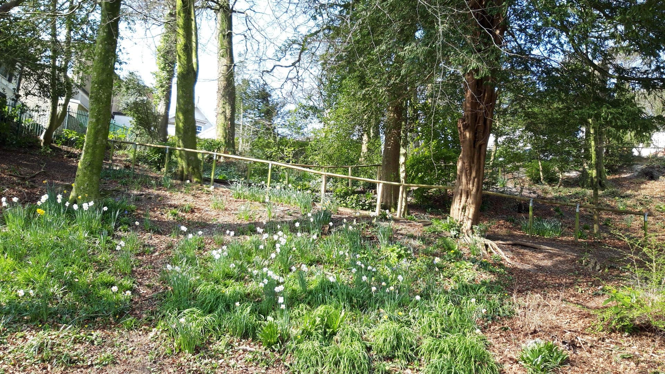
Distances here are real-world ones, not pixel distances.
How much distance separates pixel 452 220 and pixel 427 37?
3242 mm

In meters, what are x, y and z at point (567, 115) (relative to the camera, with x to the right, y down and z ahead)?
(4.77, -1.45, 8.44)

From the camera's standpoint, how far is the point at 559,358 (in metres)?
3.86

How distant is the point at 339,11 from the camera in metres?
8.48

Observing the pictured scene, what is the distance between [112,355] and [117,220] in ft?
10.3

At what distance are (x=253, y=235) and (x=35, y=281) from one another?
274 centimetres

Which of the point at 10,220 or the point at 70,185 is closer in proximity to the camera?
the point at 10,220

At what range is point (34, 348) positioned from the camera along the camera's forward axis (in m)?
3.47

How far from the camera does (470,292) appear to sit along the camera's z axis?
5.11m

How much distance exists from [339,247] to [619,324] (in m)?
3.40

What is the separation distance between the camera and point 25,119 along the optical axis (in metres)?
13.5

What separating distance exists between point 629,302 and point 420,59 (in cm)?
405

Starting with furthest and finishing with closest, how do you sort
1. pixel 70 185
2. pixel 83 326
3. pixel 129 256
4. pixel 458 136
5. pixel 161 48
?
pixel 161 48, pixel 458 136, pixel 70 185, pixel 129 256, pixel 83 326

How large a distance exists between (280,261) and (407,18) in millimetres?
4426

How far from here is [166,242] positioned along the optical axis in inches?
230

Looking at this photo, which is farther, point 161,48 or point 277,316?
point 161,48

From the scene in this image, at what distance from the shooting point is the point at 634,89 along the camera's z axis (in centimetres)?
759

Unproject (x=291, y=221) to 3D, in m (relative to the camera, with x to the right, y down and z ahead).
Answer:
(-0.70, 0.59, 7.05)

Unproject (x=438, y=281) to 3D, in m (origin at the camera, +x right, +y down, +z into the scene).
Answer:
(1.37, 1.21, 5.34)

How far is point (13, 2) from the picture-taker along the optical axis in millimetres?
6828

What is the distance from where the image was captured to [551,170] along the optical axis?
18.5 metres

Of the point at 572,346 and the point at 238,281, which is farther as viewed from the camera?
the point at 238,281

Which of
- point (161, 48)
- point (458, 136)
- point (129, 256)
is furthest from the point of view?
point (161, 48)
